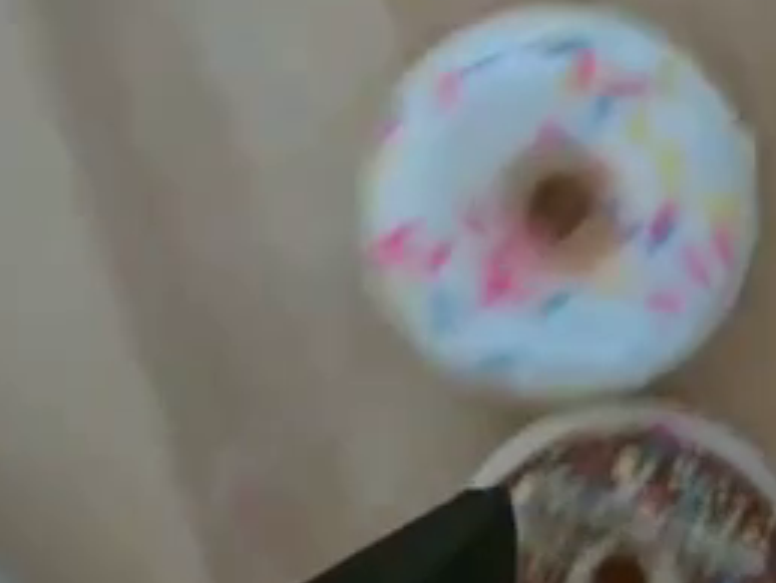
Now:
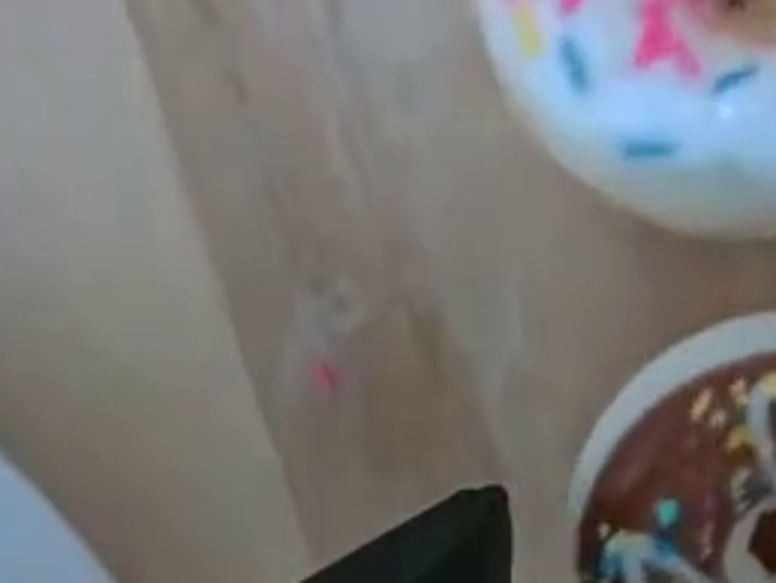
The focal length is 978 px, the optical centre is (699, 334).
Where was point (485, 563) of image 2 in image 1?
on the gripper
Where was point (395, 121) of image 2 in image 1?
[309, 323]
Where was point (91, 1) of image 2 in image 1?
[69, 245]
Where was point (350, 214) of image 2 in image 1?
[276, 394]
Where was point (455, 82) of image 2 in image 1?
[355, 293]
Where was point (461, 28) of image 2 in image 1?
[358, 254]
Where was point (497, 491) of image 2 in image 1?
on the gripper
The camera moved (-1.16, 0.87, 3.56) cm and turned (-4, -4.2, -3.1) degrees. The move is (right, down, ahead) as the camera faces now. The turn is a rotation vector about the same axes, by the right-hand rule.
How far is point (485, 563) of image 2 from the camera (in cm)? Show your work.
In image 1: it moves with the camera, so can't triangulate
Depth by eye ≈ 9.3 cm
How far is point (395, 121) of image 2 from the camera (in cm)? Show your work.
In image 1: (309, 323)
Lens distortion: small
With the camera's turn undone = (309, 323) rotated by (4, 4.2, 3.1) degrees = (391, 237)
Disparity in y = 237 − 121 = 116 px
Pixels from centre = 237 − 334 = -97 px
Depth = (focal length × move down − pixels from centre × move ahead) / disparity = (978 × 0.87 − (-97) × 3.56) / 116 = (850.86 − (-345.32)) / 116 = 1196.18 / 116 = 10.3 cm
